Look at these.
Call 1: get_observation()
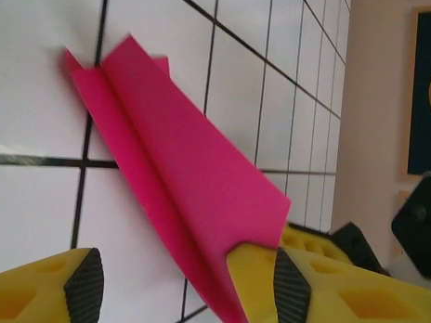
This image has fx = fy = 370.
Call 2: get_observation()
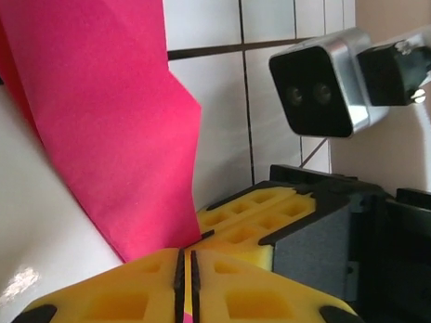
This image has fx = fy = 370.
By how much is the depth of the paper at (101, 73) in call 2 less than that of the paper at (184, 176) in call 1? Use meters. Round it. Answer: 0.07 m.
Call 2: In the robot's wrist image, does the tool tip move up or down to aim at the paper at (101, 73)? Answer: Up.
